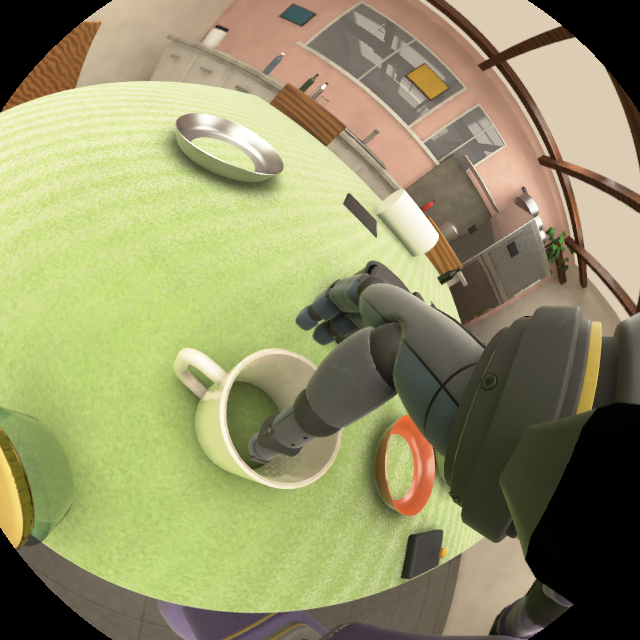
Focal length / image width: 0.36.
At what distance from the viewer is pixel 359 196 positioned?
92.1 cm

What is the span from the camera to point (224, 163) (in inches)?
11.40

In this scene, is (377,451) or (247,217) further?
(247,217)

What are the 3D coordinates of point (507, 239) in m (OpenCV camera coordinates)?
(2.243, -0.963, 1.987)

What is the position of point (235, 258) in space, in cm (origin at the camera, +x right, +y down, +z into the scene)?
(-11.0, -8.0, 28.0)

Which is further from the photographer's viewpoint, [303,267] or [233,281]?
[303,267]

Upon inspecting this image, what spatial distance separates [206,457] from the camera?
0.509 ft

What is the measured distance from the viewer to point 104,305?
0.467 ft

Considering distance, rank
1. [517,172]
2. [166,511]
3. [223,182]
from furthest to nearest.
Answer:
[517,172]
[223,182]
[166,511]

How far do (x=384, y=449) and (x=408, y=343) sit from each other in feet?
0.890

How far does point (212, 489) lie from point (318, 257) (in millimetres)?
391

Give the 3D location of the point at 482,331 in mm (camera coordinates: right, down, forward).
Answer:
(3083, 218, 3606)

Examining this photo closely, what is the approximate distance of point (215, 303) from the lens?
9.14 inches

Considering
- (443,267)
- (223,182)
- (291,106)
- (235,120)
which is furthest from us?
(443,267)

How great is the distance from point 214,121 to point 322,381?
24.12 inches

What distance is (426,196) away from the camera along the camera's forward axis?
2.535 metres

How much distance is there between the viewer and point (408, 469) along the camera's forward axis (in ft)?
1.057

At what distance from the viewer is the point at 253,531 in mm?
140

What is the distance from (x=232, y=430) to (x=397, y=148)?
3249mm

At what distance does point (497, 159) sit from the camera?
187.3cm

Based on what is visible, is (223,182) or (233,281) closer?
(233,281)

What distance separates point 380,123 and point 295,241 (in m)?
2.943

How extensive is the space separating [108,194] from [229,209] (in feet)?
0.622
